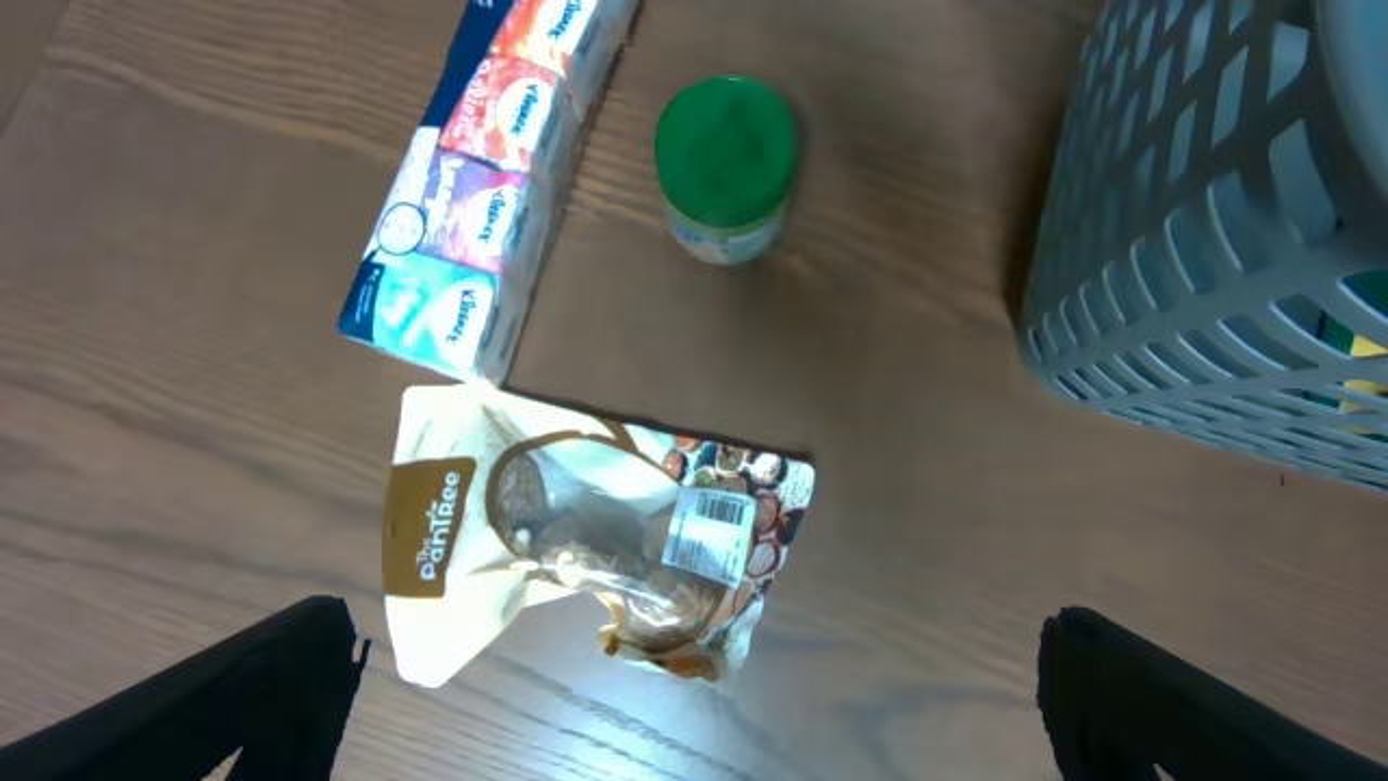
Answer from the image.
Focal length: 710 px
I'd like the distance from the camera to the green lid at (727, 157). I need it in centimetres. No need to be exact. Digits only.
32
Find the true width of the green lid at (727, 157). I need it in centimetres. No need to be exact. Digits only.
6
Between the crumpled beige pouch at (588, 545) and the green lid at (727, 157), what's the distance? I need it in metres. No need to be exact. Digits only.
0.19
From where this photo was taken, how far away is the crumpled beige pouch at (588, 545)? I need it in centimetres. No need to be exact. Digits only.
33
